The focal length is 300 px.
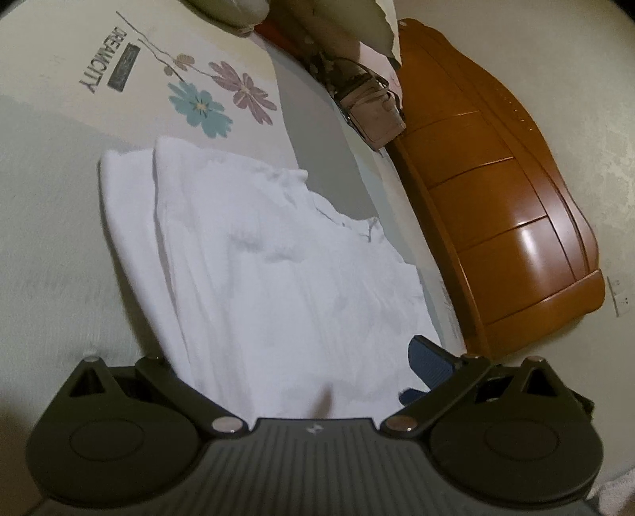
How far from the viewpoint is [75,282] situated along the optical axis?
0.301 ft

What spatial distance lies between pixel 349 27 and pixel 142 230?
0.70 meters

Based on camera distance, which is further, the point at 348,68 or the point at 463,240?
the point at 463,240

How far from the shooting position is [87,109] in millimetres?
116

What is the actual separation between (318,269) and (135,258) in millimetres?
152

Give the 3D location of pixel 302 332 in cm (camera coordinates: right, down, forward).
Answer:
(-0.8, 4.3, 19.2)

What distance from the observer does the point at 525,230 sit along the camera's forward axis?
826mm

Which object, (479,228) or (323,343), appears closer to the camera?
(323,343)

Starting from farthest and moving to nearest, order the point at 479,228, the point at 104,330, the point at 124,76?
1. the point at 479,228
2. the point at 124,76
3. the point at 104,330

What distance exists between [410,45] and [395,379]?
1619 millimetres

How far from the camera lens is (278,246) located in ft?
0.68

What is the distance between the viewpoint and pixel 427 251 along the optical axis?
85.5 centimetres

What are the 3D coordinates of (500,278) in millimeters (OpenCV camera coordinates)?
(605, 40, 830)

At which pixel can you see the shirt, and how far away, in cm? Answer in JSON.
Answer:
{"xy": [257, 258], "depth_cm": 18.4}

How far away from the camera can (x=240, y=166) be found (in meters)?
0.22

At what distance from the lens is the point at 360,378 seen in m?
0.23

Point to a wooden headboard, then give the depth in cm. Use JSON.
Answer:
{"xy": [496, 199], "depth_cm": 88.0}

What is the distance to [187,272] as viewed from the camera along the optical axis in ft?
0.42

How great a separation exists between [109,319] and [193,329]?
0.125ft
